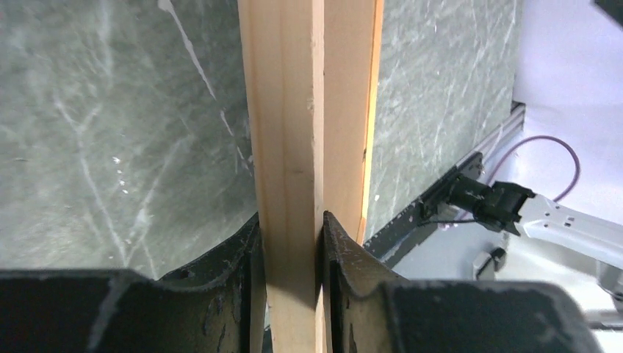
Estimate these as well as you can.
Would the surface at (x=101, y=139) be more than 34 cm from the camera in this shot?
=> No.
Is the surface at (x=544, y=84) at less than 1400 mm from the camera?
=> Yes.
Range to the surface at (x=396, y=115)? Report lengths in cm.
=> 47.1 cm.
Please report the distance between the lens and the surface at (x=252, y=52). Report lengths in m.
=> 0.092 m.
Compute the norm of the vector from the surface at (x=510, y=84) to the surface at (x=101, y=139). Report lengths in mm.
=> 731 mm.
